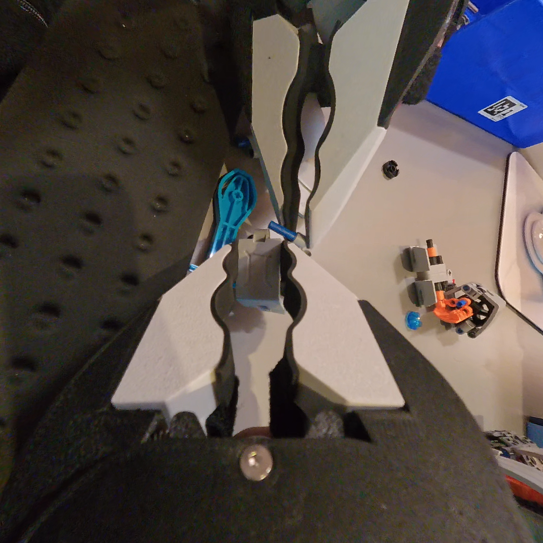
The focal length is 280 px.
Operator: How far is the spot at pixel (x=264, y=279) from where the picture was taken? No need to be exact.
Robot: 0.15 m.
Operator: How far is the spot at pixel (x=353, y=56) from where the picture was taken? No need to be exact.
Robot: 0.11 m.
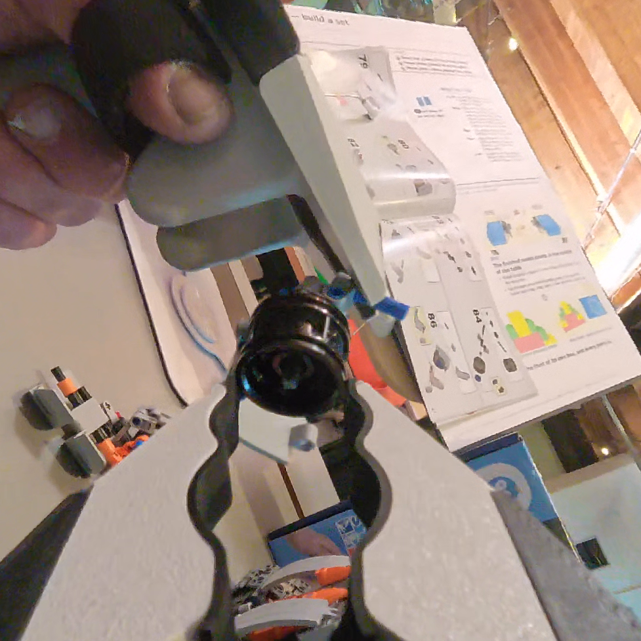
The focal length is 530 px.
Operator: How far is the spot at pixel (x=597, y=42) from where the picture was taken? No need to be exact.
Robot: 4.92 m.
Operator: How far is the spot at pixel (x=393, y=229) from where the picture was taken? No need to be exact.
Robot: 0.47 m.
